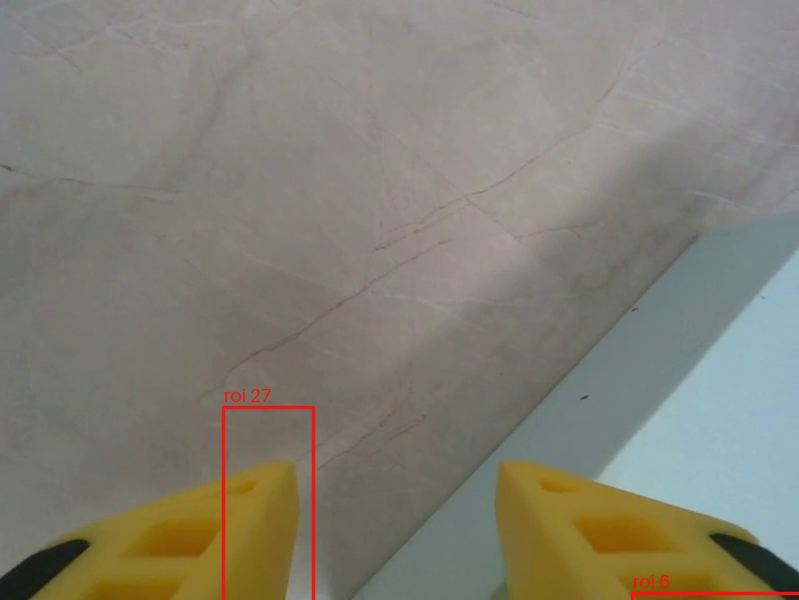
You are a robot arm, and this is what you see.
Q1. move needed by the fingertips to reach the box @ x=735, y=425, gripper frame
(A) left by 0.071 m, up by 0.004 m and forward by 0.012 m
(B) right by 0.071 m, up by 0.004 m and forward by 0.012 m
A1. B

